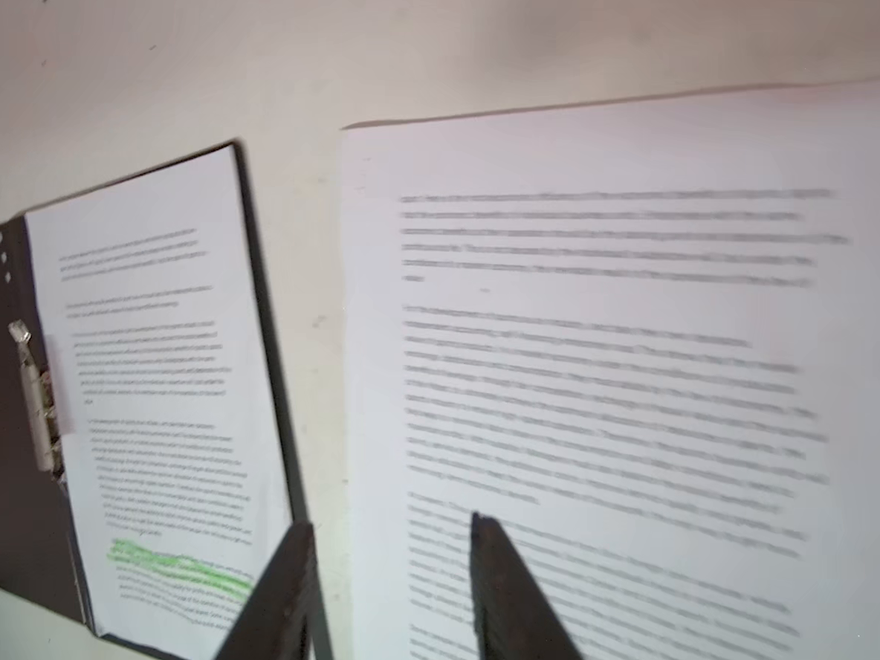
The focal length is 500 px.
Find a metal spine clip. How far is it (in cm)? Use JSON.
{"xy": [34, 380], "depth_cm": 35.6}
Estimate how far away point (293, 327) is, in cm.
25.7
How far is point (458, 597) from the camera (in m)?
0.228
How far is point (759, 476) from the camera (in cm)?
16.5
